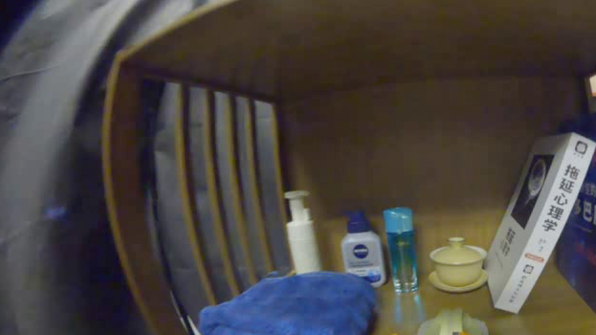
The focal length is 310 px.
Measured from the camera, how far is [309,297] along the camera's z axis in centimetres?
32.2

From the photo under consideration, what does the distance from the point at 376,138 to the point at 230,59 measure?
277 mm

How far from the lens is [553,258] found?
348 mm

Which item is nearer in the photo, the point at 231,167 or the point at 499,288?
the point at 499,288

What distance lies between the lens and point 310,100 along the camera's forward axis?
1.805 ft

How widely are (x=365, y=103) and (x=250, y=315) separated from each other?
396 millimetres

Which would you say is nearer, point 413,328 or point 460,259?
point 413,328

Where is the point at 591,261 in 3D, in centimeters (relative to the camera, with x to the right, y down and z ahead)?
(32.3, 11.5, 22.1)

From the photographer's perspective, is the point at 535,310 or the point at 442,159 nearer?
the point at 535,310

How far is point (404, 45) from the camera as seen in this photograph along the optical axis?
33.1 cm

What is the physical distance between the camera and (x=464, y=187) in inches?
17.15

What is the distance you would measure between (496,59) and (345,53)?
0.658 feet

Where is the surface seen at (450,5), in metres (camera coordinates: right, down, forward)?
(0.114, -0.177, 0.228)

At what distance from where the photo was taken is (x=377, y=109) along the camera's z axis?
0.50 m

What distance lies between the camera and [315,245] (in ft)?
1.57

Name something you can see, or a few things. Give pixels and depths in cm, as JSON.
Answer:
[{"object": "small lotion bottle", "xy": [364, 250], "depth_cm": 43.4}, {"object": "saucer", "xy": [459, 289], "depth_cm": 34.0}, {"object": "folded blue towel", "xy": [290, 321], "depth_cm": 27.0}, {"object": "white pump bottle", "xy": [302, 234], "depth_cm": 46.9}]

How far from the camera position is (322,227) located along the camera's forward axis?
0.54 meters

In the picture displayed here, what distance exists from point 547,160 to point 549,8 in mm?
216
